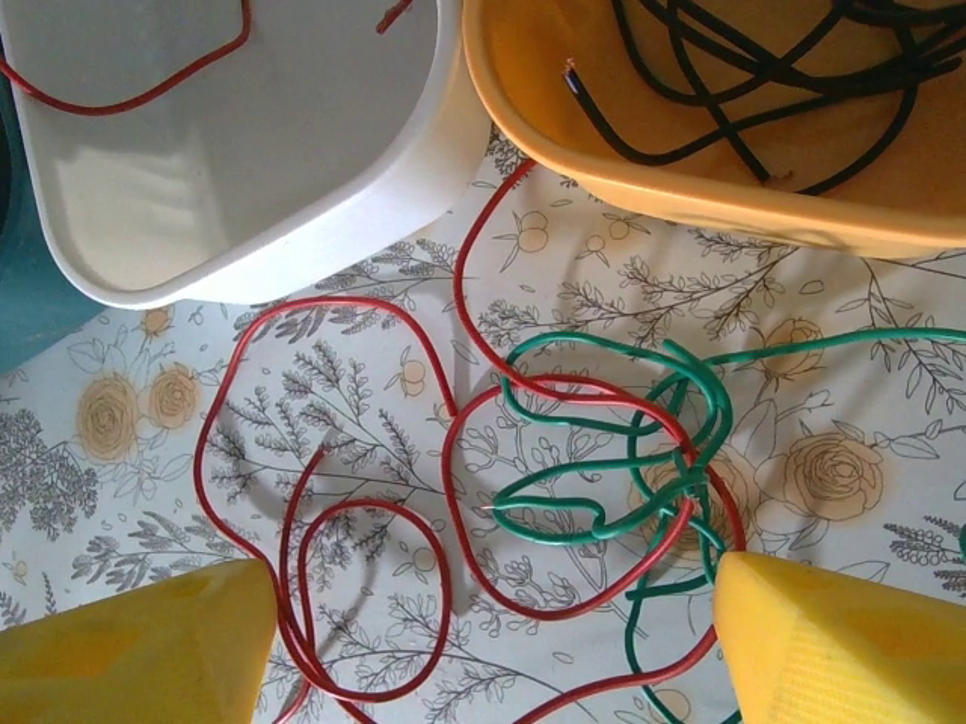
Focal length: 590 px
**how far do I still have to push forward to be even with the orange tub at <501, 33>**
112 mm in the pointing direction.

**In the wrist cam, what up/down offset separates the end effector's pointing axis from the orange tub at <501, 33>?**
Around 85 mm up, I think.

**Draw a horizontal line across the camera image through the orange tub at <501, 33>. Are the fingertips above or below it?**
In the camera image, the fingertips are below the orange tub at <501, 33>.

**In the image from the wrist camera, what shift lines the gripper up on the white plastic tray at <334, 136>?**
63 mm to the left and 54 mm up, roughly.

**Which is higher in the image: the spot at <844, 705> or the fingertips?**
The fingertips are higher in the image.

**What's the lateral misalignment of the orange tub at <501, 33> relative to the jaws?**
4 mm to the right, approximately.

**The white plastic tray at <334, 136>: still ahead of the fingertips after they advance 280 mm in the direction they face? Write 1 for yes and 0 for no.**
0

